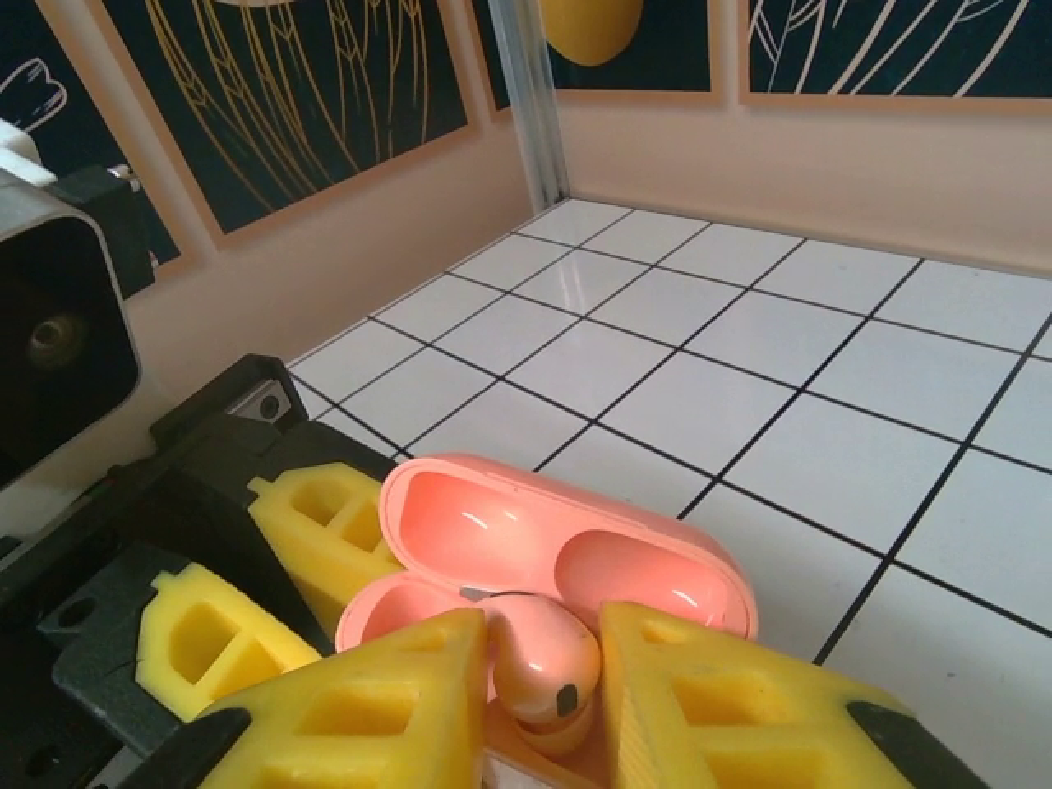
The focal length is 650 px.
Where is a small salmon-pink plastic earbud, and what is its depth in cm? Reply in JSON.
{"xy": [546, 661], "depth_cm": 8.3}
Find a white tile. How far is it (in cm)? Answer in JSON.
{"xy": [973, 673], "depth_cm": 27.4}
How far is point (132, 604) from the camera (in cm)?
11.0
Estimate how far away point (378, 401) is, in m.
0.534
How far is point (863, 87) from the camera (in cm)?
53.2
